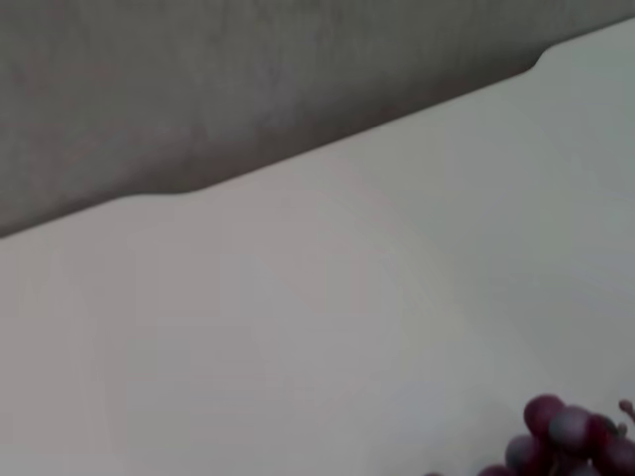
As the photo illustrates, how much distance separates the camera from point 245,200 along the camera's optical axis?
0.444 metres

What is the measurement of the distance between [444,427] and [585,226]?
0.592 feet

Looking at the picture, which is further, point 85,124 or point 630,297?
point 85,124

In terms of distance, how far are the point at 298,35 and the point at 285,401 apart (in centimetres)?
26.8

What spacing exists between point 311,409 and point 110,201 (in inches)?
9.41

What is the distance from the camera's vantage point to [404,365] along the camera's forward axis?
33.2 centimetres

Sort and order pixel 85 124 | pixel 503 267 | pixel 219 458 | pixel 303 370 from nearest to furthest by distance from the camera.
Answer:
pixel 219 458, pixel 303 370, pixel 503 267, pixel 85 124

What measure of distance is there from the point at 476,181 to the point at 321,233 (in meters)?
0.122

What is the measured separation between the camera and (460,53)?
0.527 m

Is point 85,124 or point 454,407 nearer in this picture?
point 454,407

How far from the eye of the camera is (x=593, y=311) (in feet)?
1.141

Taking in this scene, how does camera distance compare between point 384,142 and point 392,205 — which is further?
point 384,142

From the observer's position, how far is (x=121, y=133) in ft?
1.442

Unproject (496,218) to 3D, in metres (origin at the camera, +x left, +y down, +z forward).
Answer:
(-0.126, -0.015, 0.412)

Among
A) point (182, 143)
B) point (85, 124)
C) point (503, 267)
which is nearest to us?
point (503, 267)

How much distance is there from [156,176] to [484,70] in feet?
1.007

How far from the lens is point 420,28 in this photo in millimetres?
492

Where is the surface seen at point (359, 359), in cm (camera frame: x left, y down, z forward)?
(-2.7, 6.6, 33.8)

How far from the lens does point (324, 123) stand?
0.508 metres

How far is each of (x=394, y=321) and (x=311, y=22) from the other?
232 mm

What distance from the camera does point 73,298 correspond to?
39.5cm

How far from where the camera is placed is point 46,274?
0.413m

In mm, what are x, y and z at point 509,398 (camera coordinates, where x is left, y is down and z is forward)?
(-101, 81, 312)
